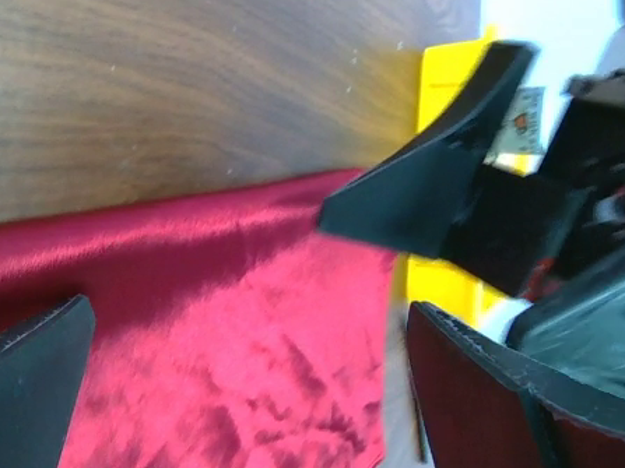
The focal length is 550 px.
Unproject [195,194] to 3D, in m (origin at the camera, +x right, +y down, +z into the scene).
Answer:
(-0.045, -0.015, 0.206)

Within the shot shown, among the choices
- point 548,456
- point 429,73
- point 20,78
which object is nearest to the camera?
point 548,456

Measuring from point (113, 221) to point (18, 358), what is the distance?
72mm

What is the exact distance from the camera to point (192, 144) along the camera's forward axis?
0.202 metres

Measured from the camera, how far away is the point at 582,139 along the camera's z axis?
0.737 feet

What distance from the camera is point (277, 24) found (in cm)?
25.0

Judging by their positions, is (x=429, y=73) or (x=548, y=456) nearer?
(x=548, y=456)

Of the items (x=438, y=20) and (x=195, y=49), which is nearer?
(x=195, y=49)

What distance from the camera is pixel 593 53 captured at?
721 millimetres

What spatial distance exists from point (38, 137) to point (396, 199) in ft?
0.448

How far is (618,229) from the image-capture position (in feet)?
0.665

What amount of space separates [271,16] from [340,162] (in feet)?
0.353

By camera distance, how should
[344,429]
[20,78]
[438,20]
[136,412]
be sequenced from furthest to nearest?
1. [438,20]
2. [344,429]
3. [136,412]
4. [20,78]

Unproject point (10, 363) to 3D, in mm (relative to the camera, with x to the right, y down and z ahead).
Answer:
(-57, 25, 99)

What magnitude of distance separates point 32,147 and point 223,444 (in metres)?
0.154

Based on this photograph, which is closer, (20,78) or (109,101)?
(20,78)

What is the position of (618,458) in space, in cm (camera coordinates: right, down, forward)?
(3.4, 2.5, 6.2)

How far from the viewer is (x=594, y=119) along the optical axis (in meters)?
0.222

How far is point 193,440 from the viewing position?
21.6 cm

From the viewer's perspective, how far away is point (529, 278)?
0.217m

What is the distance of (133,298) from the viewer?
0.179m

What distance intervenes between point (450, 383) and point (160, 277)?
0.112 m
